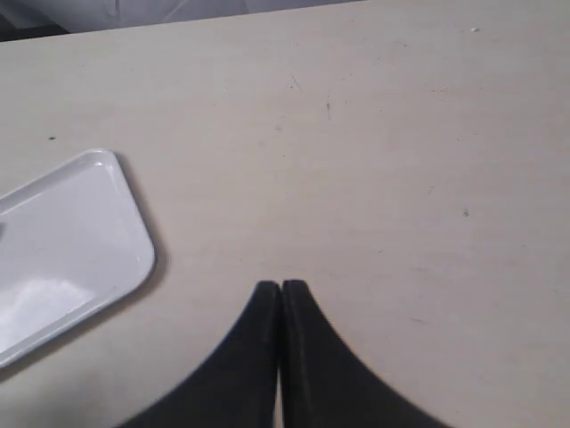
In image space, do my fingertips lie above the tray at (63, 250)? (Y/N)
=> N
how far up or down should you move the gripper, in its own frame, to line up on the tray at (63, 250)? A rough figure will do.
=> down by 0.14 m
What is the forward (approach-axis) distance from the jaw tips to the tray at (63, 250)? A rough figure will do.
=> 0.30 m
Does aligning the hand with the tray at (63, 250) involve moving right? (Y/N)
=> N
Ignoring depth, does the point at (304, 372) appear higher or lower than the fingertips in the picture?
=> lower
